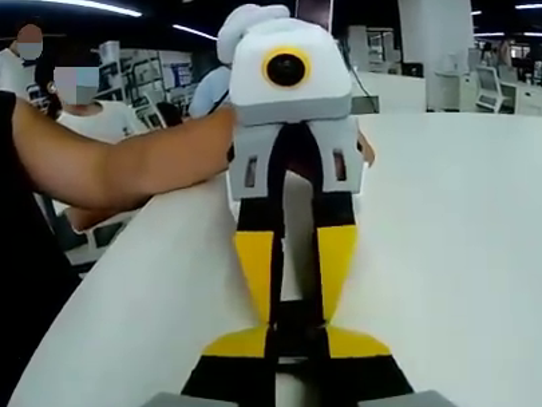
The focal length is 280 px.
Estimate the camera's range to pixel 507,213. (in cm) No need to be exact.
About 19cm.
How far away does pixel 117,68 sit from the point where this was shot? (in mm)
About 4418mm.
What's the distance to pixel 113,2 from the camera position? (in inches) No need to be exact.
About 120in.
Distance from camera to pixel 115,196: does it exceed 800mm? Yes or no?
No.
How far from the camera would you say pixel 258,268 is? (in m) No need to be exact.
About 0.15m.
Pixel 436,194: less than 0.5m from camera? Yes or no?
Yes.
